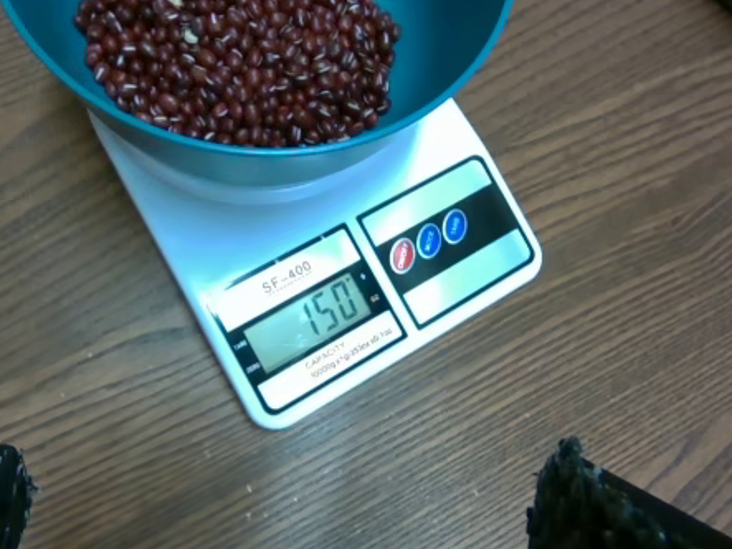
Should the TCP slide left or right to align with the white scale at <334, 268>?
1. right
2. left
Answer: 1
What two moves in the plane at right angles to the fingers would put the TCP in line with the blue bowl at <451, 19>?
1. left by 0.061 meters; up by 0.075 meters
2. right by 0.061 meters; up by 0.075 meters
3. left by 0.061 meters; down by 0.075 meters
4. right by 0.061 meters; down by 0.075 meters
Answer: 2
how far left-right is the display at <306, 324> relative to the hand
[m]
Answer: right by 0.006 meters
How far away along the pointing direction is the blue bowl at <451, 19> from the gripper fingertips?
1. 0.021 meters
2. 0.081 meters
3. 0.156 meters
4. 0.041 meters
Answer: 3
